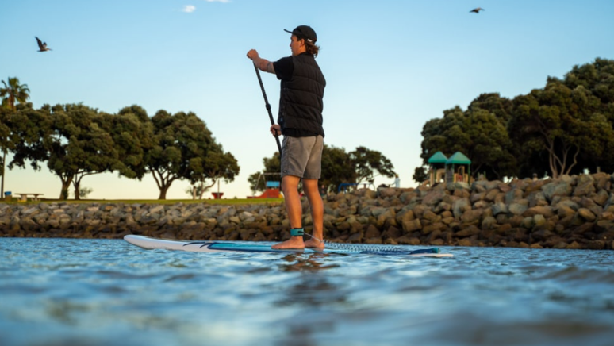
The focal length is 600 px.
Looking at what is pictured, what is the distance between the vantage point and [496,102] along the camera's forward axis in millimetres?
51293

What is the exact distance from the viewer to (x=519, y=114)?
39099mm

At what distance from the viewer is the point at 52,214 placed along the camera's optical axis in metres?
21.8

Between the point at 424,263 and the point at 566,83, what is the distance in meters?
41.2

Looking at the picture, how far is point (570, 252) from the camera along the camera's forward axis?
32.4ft

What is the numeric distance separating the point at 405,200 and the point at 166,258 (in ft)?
47.7

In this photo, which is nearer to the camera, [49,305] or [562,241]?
[49,305]

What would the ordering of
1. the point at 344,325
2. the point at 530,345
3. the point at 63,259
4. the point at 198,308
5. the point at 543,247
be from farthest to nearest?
the point at 543,247, the point at 63,259, the point at 198,308, the point at 344,325, the point at 530,345

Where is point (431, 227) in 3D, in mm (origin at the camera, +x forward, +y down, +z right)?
(14907, 1341, 3063)

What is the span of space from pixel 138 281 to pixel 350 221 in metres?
13.0

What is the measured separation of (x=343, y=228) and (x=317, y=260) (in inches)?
439

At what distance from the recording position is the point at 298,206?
6387 mm

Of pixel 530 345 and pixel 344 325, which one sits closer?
pixel 530 345

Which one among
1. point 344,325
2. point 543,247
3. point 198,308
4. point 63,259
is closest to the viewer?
point 344,325

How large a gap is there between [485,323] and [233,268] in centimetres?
236

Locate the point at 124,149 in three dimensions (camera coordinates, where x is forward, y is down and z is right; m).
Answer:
(41.87, -1.62, -12.64)

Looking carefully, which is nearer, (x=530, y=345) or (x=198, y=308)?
(x=530, y=345)

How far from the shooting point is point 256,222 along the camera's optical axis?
57.0ft

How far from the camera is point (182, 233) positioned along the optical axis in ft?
57.6

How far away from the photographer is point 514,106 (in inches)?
1577

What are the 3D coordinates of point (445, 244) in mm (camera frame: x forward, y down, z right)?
(13579, 1614, 3111)

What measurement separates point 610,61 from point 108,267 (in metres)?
46.2

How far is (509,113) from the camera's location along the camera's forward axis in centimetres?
5095
